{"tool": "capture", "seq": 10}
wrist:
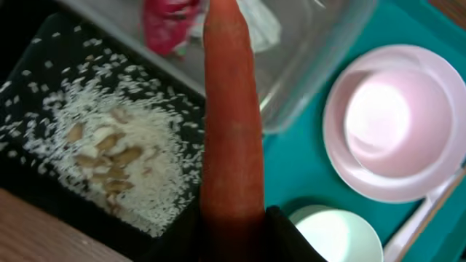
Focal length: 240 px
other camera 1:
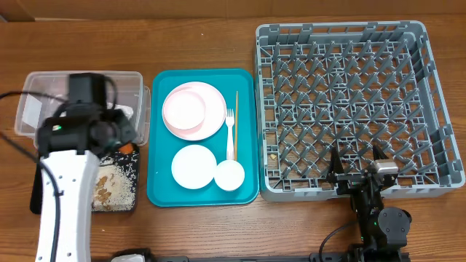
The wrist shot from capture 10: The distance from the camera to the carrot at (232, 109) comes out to 8.7cm.
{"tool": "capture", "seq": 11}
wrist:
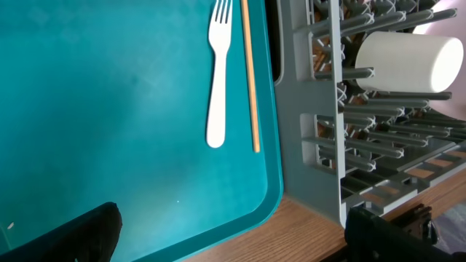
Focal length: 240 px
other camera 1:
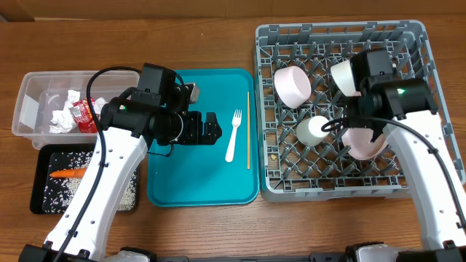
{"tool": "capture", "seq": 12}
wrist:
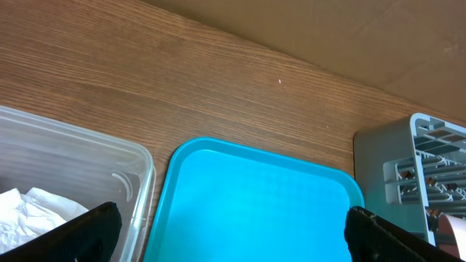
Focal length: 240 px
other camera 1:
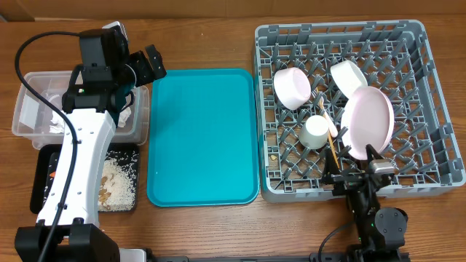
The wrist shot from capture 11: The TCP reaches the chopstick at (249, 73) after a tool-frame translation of 1.9cm right, 1.2cm up and 21.0cm forward.
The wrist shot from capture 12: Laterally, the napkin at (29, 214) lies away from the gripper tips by 18.0cm left.
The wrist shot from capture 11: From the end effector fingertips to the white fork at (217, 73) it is 19.4cm.
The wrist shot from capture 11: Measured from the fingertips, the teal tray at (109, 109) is 18.6cm away.
